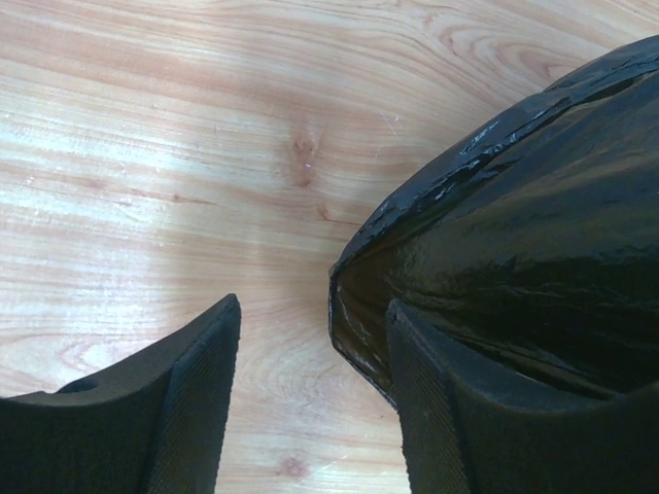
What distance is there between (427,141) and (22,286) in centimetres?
22.3

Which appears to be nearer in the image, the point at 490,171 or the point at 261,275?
the point at 490,171

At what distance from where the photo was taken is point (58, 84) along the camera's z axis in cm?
19.9

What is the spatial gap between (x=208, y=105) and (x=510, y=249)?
6.48 inches

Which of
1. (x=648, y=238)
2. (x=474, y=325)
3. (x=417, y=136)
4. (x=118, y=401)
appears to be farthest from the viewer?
(x=417, y=136)

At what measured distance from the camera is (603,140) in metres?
0.122

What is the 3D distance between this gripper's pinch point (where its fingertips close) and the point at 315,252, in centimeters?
9.4

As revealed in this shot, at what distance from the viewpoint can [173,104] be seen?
0.216 metres

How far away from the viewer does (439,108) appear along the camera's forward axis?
10.33 inches

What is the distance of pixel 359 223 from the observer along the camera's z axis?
0.249m

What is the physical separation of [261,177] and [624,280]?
0.172m

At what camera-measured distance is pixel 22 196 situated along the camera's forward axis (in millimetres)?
196

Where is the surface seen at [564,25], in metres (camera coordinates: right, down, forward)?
(0.150, -0.142, 0.289)

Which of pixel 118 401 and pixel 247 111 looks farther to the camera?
pixel 247 111

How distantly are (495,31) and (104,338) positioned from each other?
0.919 ft

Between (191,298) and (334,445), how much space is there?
0.116 m

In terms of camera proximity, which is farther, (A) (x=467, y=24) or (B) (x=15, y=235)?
(A) (x=467, y=24)

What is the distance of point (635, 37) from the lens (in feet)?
1.005

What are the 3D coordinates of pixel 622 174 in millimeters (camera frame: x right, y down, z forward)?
(68, -17, 106)

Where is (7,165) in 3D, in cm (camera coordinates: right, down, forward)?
(-14.6, -3.7, 19.4)

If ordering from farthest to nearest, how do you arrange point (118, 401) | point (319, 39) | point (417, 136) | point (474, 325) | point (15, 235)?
point (417, 136)
point (319, 39)
point (15, 235)
point (474, 325)
point (118, 401)

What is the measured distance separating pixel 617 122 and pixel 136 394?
5.24 inches

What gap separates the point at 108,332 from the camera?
0.689 feet

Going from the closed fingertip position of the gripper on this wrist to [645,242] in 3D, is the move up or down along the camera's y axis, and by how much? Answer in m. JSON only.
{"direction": "up", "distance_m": 0.021}

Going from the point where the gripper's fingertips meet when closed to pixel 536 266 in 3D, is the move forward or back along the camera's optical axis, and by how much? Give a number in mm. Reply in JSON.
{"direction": "back", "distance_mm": 35}

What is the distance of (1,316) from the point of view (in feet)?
0.640

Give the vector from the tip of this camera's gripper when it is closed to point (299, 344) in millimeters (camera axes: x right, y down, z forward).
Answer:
(-10, 33, 92)
